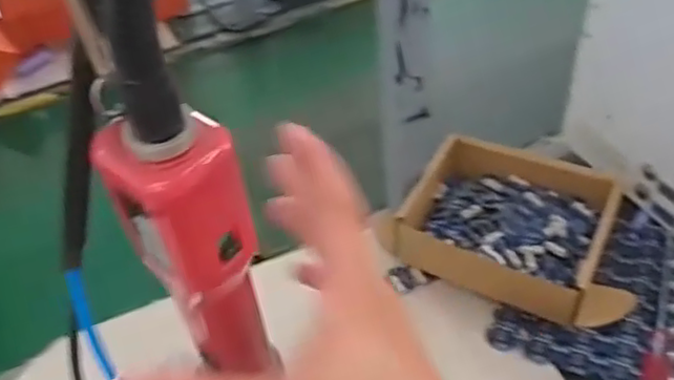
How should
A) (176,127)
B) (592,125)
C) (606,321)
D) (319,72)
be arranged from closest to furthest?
(176,127), (606,321), (592,125), (319,72)

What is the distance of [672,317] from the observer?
1.781ft

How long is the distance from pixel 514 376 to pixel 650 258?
16.2 cm

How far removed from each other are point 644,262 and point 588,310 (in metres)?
0.077

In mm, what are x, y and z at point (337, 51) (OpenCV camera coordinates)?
(1, -192, 933)

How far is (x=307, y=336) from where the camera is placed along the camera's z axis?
0.775 feet

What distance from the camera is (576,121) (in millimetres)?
657

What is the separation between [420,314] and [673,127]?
0.861ft

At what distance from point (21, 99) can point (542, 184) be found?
67.2cm

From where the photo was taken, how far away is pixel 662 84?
55.4 centimetres

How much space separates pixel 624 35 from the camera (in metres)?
0.566

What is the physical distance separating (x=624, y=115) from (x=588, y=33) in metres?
0.081

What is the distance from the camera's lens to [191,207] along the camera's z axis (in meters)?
0.207

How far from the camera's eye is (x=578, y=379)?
0.521 metres

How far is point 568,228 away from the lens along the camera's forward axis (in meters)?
0.589

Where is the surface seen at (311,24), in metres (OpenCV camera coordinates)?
(-0.036, -0.230, 0.933)

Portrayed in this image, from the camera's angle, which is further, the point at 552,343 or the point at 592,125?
the point at 592,125

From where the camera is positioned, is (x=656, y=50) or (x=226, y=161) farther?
(x=656, y=50)

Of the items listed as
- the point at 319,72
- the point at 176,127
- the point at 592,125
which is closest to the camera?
the point at 176,127

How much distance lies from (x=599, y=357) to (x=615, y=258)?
0.107 m

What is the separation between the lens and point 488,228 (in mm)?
599

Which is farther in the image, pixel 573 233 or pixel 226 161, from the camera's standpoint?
pixel 573 233

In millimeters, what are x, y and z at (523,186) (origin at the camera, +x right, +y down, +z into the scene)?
(176, -3, 635)
